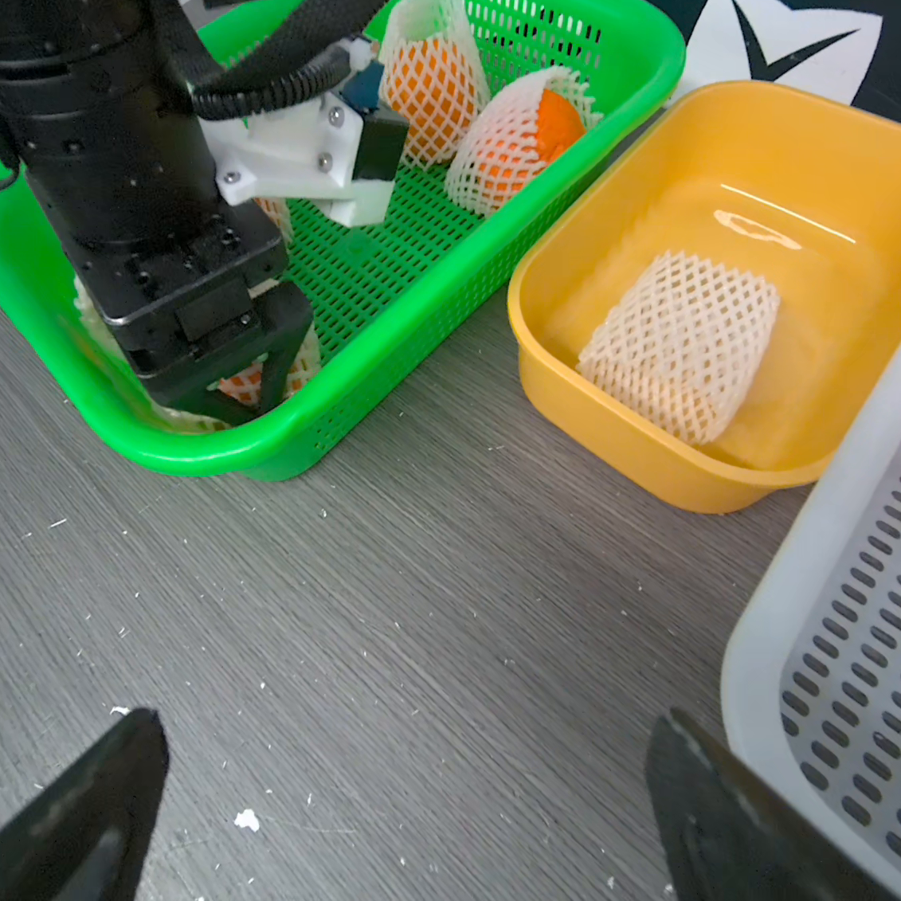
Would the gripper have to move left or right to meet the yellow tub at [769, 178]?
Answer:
Right.
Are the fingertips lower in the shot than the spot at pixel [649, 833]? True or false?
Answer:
False.
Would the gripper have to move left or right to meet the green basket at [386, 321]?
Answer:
Left.
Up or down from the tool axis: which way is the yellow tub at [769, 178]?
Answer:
Up.
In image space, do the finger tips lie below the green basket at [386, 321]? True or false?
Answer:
True.
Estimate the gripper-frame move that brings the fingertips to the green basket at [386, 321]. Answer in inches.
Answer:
Left by 0.5 inches / up by 1.0 inches / forward by 6.1 inches.
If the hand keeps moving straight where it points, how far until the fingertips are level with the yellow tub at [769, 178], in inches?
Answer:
Roughly 12.7 inches.
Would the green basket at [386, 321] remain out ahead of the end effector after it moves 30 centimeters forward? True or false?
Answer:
False.
